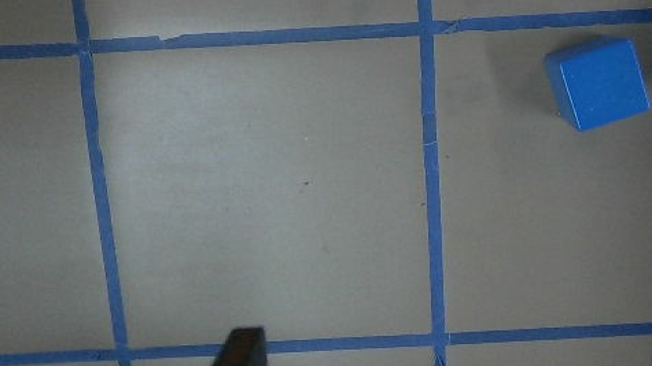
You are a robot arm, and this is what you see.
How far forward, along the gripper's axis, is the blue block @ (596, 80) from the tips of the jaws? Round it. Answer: 26 cm.
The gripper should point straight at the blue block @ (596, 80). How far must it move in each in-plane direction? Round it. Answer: 11 cm to the right, 5 cm up.
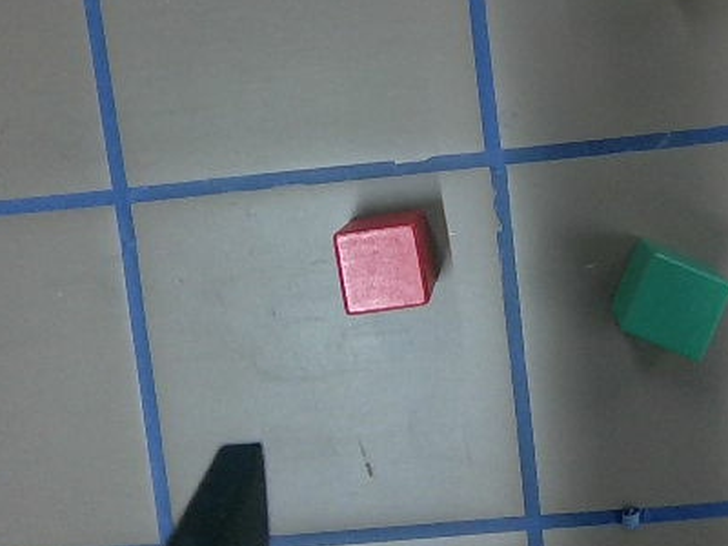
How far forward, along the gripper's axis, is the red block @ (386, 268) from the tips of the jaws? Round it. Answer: 31 cm.
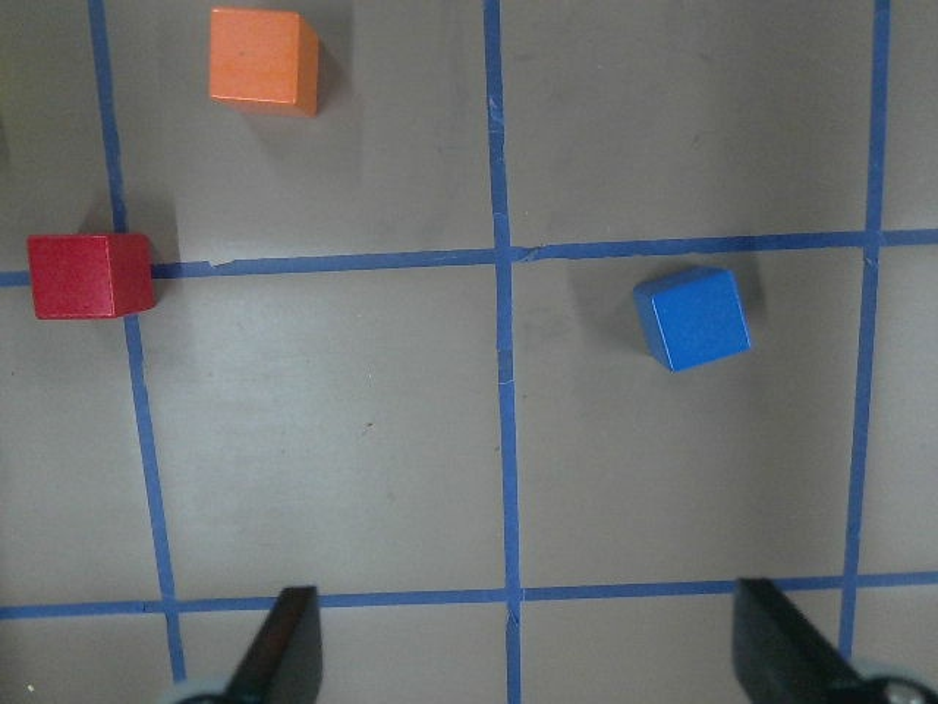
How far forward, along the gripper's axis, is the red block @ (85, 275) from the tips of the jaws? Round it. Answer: 24 cm.
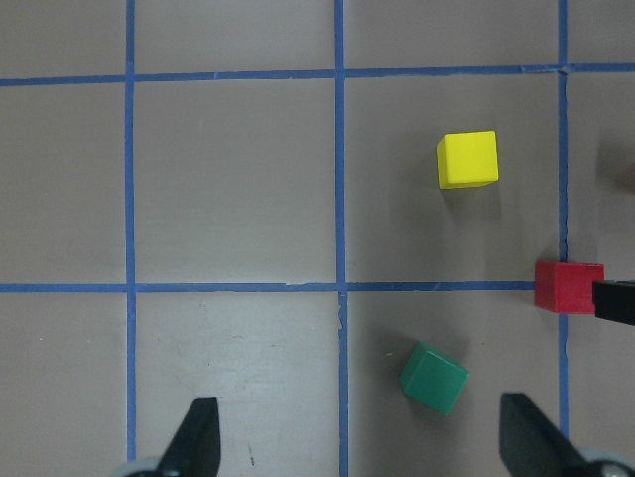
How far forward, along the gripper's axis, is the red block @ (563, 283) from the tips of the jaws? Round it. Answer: 29 cm.
